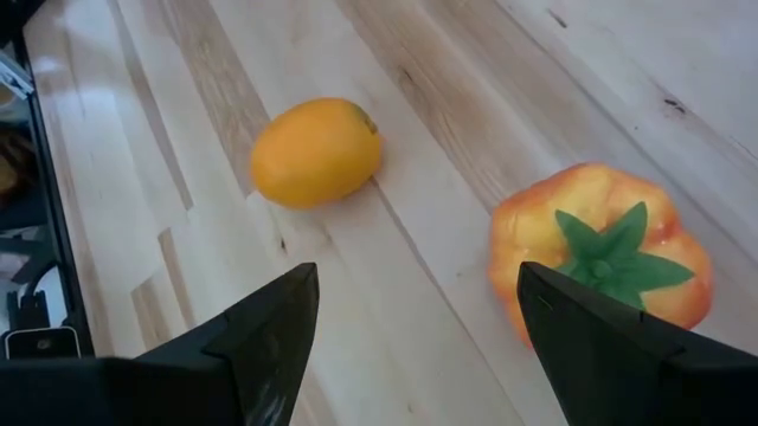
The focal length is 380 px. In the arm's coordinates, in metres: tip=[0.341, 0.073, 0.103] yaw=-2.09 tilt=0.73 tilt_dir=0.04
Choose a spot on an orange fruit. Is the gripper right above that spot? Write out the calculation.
Orange fruit: pixel (316, 152)
Where the gripper would land: (488, 296)
Gap right in the picture ≈ -0.074 m
Gap up in the picture ≈ 0.073 m
Picture right, in the arm's axes = (cos(yaw), sin(yaw)) = (cos(-2.09), sin(-2.09)) = (-0.496, -0.868)
Picture up, in the arm's axes = (-sin(yaw), cos(yaw)) = (0.868, -0.496)
Move = gap right × picture right + gap up × picture up = -0.074 × (-0.496, -0.868) + 0.073 × (0.868, -0.496) = (0.100, 0.028) m
Target = tip + move = (0.341, 0.073) + (0.100, 0.028) = (0.441, 0.101) m
Distance to move = √(0.100² + 0.028²) = 0.104 m
Lined up (within 0.02 m)? 0.104 ≥ 0.02, so no
